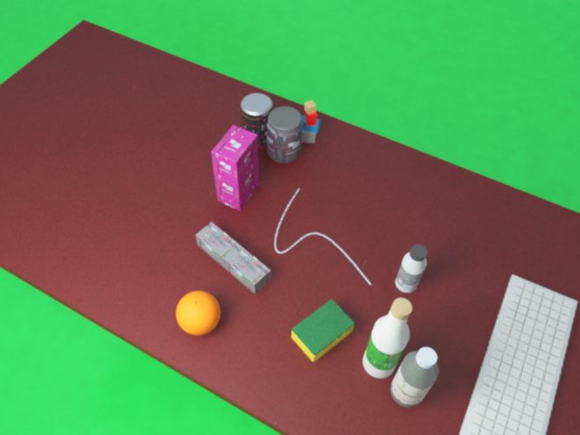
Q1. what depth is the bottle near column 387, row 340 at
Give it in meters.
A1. about 0.914 m

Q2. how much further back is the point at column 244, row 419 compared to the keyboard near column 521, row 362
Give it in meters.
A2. about 0.786 m

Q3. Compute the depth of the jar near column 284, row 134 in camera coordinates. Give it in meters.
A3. about 1.257 m

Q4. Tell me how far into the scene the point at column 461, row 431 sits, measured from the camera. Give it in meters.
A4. about 0.970 m

